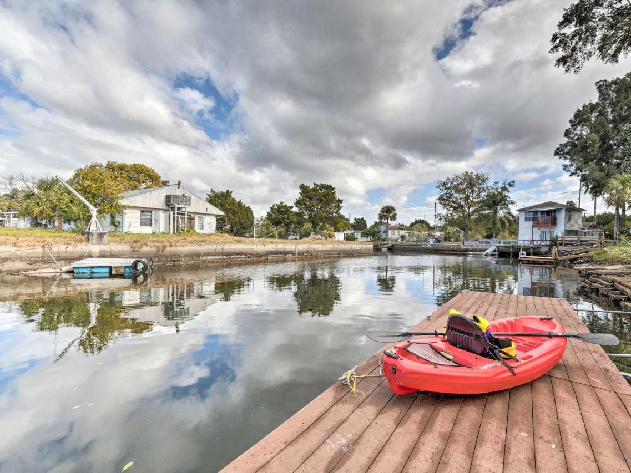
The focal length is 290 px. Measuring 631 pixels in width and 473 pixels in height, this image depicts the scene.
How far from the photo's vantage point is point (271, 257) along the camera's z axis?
110 feet

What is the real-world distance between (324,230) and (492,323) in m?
50.6

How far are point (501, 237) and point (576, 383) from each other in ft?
210

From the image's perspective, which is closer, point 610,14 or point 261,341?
point 261,341

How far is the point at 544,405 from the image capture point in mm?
3271

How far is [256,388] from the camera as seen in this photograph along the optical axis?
498 cm

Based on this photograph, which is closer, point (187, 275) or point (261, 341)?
point (261, 341)

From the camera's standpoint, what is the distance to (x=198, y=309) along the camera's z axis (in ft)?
33.4

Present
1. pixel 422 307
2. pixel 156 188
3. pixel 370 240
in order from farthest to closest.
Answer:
1. pixel 370 240
2. pixel 156 188
3. pixel 422 307

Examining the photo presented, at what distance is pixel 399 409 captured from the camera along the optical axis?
3197 mm

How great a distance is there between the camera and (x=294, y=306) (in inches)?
426

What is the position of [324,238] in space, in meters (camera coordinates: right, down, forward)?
(1.63, 0.29, 50.89)

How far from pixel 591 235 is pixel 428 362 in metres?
54.0

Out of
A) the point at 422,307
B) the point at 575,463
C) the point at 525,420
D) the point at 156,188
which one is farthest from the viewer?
the point at 156,188

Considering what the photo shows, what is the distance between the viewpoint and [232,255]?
3006 cm

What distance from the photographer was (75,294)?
12.1 meters

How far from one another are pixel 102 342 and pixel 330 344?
544cm

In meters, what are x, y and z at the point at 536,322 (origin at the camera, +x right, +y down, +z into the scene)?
(3.70, 1.44, 4.76)

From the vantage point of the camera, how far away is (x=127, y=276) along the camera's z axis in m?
17.5

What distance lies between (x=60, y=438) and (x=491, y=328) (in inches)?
255

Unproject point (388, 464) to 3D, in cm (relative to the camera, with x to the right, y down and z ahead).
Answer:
(59, 185, 233)

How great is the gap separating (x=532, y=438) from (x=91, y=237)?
1023 inches

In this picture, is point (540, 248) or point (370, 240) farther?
point (370, 240)
